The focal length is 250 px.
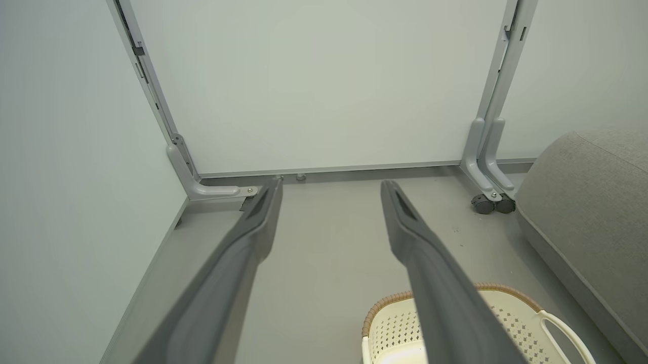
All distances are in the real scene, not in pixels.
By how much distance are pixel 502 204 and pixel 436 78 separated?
16.72 inches

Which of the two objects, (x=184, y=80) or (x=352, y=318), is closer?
(x=352, y=318)

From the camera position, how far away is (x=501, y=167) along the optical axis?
893 millimetres

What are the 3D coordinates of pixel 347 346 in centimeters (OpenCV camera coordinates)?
(4.4, 35.0, 49.3)

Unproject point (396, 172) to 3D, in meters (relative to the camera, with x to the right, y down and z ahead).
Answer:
(0.272, -0.005, 0.961)

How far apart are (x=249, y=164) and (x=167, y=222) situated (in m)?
0.307

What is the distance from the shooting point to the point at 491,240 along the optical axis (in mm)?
677

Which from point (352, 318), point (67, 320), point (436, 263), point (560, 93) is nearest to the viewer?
point (436, 263)

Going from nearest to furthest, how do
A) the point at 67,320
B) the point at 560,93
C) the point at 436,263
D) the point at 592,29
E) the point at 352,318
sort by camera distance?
the point at 436,263 < the point at 67,320 < the point at 352,318 < the point at 592,29 < the point at 560,93

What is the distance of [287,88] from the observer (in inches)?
28.13

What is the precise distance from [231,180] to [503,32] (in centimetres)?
95.4

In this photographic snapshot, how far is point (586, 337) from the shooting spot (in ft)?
1.527

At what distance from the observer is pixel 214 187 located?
775 mm

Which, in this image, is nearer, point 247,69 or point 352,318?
point 352,318

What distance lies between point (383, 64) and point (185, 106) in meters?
0.587

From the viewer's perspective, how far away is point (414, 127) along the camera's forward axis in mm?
799

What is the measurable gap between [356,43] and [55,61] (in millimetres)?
610

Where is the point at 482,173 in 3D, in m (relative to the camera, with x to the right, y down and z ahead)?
(0.510, 0.001, 0.805)

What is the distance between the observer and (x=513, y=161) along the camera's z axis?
2.893ft

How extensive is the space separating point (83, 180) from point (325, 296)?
0.529 m

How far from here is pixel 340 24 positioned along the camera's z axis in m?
0.629

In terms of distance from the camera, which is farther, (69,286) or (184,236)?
(184,236)

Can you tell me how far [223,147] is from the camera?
0.812 metres
